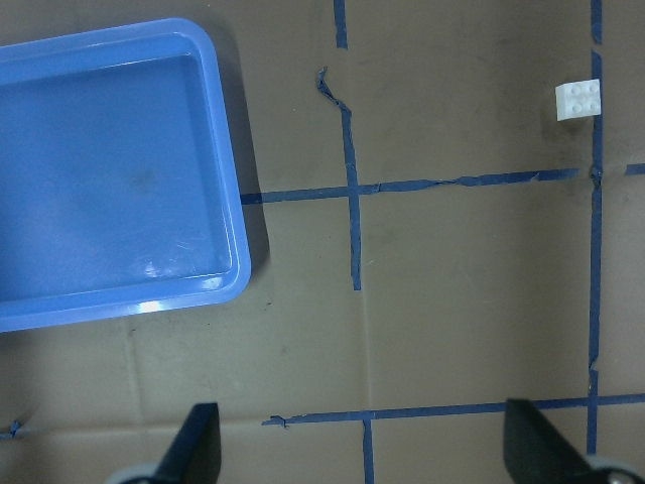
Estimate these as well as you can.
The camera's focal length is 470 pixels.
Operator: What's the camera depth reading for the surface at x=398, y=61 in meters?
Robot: 0.445 m.
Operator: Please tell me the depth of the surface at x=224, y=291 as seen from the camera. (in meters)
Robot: 0.454 m.
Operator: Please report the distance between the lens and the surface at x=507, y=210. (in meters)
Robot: 0.464 m.
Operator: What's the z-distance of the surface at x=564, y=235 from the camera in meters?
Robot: 0.466 m.
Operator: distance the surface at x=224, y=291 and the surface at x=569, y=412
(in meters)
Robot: 0.383 m.
